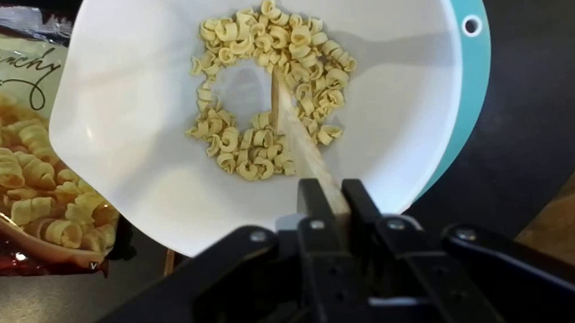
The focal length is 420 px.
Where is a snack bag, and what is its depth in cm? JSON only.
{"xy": [20, 221], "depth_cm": 45.9}
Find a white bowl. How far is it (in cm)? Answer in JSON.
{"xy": [125, 102], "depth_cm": 37.7}
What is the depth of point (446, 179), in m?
0.470
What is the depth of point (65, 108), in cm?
33.4
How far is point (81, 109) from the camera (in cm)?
34.4
